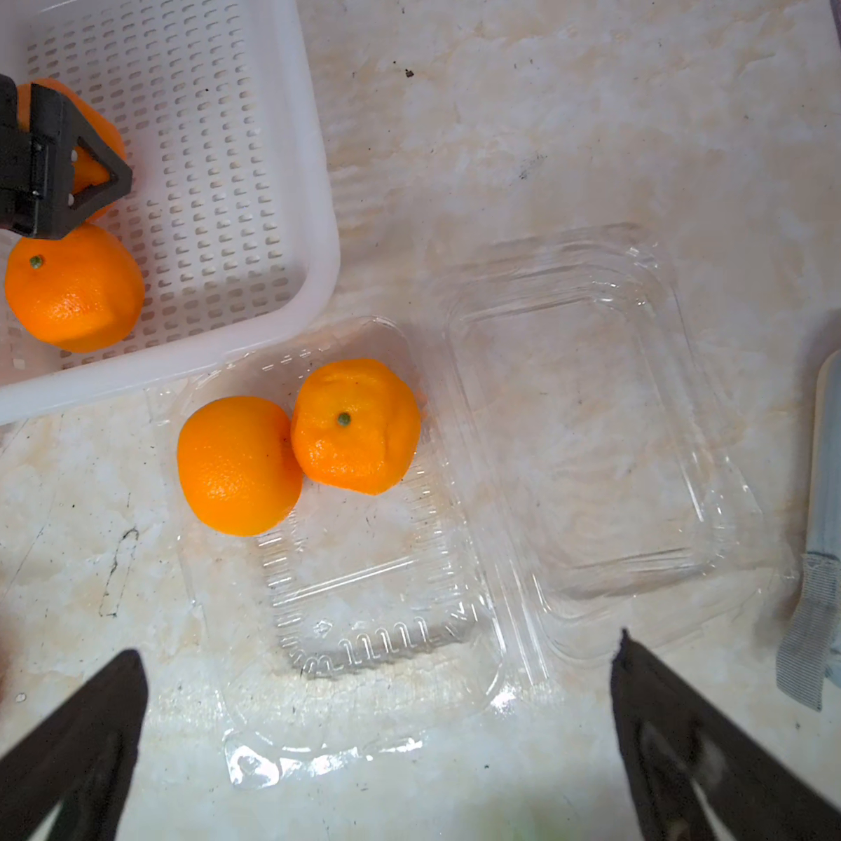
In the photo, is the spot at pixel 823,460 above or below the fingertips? Above
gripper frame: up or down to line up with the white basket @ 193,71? Up
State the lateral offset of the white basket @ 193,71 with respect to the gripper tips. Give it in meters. 0.136 m left
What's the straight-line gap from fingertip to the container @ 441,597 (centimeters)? 21.4 cm
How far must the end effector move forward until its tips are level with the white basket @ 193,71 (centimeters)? 36.5 cm
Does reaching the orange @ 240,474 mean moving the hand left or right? Left
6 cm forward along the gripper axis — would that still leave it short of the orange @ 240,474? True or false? True
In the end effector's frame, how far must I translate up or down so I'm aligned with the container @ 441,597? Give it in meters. 0.141 m down
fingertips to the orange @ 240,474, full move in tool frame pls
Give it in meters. 0.071 m left, 0.053 m down, 0.151 m forward
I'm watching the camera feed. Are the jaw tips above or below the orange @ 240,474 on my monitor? Below
